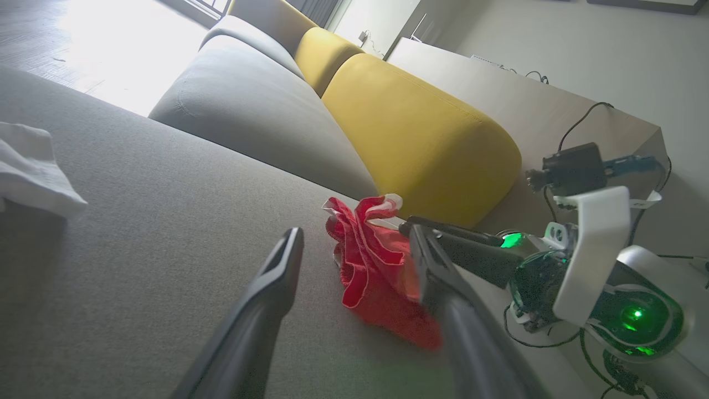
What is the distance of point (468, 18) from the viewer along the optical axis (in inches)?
62.92

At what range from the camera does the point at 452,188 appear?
73.6 centimetres

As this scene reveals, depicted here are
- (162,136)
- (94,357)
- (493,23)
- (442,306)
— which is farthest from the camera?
(493,23)

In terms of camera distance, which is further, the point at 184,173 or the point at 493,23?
the point at 493,23

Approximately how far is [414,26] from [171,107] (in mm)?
1610

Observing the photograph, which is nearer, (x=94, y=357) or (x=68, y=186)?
(x=94, y=357)

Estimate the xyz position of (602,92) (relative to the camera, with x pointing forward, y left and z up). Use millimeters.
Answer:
(918, -884, 345)

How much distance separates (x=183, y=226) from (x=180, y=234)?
1.0cm

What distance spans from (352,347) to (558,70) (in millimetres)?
1340

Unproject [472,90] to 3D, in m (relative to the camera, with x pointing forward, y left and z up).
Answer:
(1.080, -0.483, 0.401)

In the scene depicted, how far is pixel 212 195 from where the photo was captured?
0.918ft

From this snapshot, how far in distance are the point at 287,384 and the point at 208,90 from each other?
588 millimetres

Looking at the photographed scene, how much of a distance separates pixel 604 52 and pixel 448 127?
31.60 inches

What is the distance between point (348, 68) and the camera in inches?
51.70

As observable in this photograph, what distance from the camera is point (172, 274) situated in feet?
0.625

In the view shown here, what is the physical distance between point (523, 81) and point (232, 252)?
1.070m

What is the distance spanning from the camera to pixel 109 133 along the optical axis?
0.884 ft

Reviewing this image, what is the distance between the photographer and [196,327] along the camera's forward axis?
17.3 cm

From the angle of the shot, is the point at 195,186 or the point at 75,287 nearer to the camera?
the point at 75,287

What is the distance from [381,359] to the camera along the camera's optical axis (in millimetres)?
241

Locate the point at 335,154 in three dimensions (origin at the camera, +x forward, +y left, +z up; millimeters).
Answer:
(718, 44, 94)

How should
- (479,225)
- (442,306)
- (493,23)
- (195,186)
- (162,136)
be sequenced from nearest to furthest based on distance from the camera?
1. (442,306)
2. (195,186)
3. (162,136)
4. (479,225)
5. (493,23)

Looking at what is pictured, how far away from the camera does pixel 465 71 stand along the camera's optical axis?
1151 millimetres
